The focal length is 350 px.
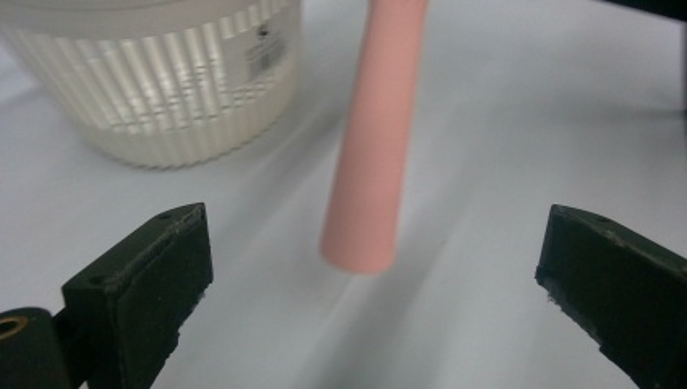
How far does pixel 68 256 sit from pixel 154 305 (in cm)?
14.3

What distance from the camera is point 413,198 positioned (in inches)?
8.22

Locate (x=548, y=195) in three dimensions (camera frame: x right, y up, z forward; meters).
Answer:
(0.128, 0.000, 0.218)

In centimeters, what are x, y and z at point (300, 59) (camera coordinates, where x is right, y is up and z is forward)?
(-2.8, 8.9, 23.1)

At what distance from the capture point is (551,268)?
8.9 cm

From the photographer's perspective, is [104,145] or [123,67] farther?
[104,145]

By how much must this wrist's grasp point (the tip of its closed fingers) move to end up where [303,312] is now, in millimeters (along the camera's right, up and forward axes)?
(-28, -47, 49)

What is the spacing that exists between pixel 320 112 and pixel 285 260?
11.7 centimetres

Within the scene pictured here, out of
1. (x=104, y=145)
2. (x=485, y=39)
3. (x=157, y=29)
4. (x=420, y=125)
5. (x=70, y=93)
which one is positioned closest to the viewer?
(x=157, y=29)

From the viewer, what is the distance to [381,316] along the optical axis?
164 millimetres

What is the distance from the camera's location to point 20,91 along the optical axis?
0.240 m

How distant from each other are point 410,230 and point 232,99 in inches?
4.67

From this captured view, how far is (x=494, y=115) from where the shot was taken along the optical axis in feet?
0.864

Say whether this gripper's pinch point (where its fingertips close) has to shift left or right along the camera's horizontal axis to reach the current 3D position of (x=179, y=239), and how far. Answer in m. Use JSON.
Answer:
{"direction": "left", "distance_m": 0.045}

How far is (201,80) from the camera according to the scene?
0.548 feet

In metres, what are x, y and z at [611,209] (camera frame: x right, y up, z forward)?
(0.165, -0.009, 0.214)

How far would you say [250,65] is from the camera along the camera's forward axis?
7.04 inches

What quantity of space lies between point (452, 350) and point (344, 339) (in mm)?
49

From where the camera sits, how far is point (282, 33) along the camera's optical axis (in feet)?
0.621

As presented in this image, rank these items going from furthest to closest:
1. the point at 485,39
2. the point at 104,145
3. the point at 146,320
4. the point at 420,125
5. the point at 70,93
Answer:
the point at 485,39 > the point at 420,125 > the point at 104,145 > the point at 70,93 > the point at 146,320

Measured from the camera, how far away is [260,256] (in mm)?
178

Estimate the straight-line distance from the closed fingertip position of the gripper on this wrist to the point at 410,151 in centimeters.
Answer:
13.0

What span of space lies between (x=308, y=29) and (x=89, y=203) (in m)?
0.231

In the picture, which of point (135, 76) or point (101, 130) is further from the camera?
point (101, 130)

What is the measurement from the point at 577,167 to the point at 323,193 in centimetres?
17.3

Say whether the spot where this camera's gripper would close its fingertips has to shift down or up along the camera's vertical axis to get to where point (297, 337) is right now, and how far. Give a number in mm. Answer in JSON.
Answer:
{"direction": "down", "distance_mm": 56}
